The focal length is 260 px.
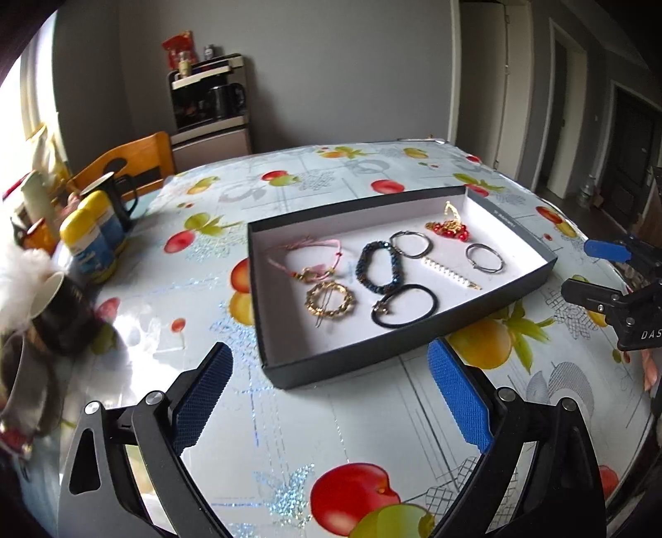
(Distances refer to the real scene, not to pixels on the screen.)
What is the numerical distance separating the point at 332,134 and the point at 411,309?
137.8cm

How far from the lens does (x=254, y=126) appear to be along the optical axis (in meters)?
1.173

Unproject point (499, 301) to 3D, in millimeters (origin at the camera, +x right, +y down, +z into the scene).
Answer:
(146, 24, 186)

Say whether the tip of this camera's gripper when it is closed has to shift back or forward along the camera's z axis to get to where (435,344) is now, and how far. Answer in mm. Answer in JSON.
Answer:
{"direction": "back", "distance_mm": 26}

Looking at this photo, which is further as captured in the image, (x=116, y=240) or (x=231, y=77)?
(x=231, y=77)

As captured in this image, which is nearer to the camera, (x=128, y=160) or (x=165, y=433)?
(x=165, y=433)

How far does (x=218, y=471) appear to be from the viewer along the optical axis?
118mm

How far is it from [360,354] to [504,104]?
8.475ft

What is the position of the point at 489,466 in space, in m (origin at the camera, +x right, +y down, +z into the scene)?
(0.037, 0.045, 0.038)

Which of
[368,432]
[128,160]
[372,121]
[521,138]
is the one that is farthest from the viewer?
[521,138]

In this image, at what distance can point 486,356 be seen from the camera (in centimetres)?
17.1

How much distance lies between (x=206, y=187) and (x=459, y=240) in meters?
0.466

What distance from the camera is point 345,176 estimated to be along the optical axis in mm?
434

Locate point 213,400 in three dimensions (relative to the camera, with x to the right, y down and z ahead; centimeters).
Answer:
(-4.7, 5.1, 8.6)

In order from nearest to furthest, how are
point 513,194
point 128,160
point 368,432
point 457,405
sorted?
point 457,405, point 368,432, point 513,194, point 128,160

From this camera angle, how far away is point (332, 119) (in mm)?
1250

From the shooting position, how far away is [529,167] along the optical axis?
1725 mm

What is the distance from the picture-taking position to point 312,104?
1.169m

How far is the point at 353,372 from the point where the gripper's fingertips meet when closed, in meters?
0.058

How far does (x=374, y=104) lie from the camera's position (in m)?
1.228

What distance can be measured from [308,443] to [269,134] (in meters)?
1.435

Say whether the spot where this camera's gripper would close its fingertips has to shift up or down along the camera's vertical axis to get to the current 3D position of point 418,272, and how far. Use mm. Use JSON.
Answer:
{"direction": "up", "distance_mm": 36}

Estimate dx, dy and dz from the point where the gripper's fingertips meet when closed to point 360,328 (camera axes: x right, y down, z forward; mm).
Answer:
(23, 9, 68)

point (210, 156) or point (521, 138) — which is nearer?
point (210, 156)

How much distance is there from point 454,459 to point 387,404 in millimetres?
63

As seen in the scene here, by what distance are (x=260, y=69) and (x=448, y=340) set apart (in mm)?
1434

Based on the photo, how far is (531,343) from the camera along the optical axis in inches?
6.68
